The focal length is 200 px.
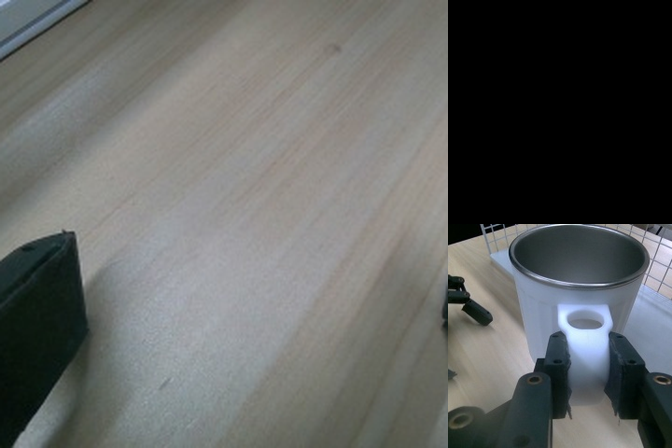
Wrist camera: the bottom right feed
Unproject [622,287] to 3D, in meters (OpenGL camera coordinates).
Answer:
(0.034, 0.026, -0.107)

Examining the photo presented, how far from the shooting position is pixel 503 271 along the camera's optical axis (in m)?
0.402

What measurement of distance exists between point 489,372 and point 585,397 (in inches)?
7.44

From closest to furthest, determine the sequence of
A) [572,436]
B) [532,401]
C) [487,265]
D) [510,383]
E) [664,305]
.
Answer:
1. [532,401]
2. [572,436]
3. [510,383]
4. [664,305]
5. [487,265]

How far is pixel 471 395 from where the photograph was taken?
0.769 feet

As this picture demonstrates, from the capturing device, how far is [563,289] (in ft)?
0.334

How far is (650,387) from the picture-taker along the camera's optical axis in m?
0.066

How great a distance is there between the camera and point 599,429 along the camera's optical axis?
204 millimetres

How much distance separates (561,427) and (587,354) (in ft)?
0.484

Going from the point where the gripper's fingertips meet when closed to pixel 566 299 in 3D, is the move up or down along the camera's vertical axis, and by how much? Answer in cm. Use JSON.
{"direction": "up", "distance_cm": 2.6}

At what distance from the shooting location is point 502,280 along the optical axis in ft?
1.251

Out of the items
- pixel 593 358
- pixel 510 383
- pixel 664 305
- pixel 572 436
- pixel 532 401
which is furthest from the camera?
pixel 664 305

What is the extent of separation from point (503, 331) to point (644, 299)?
0.220m

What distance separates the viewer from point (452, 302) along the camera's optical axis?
275mm

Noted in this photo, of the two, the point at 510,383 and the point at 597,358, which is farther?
the point at 510,383

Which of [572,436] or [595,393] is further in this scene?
[572,436]

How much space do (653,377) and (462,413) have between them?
0.205 ft

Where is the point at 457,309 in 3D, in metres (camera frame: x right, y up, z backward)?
(-0.164, 0.043, -0.332)

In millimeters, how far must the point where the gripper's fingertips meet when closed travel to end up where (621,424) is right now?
136

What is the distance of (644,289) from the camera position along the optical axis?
0.327m

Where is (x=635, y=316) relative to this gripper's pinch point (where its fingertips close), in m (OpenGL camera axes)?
(0.096, 0.035, -0.176)

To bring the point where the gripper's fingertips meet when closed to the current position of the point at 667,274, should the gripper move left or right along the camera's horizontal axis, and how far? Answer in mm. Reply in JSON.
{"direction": "right", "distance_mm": 189}

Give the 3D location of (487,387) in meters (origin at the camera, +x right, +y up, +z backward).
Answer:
(-0.084, -0.060, -0.241)

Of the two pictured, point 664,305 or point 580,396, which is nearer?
point 580,396

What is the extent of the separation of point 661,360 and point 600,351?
18.5 centimetres

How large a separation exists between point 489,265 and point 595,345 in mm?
392

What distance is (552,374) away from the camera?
7.5cm
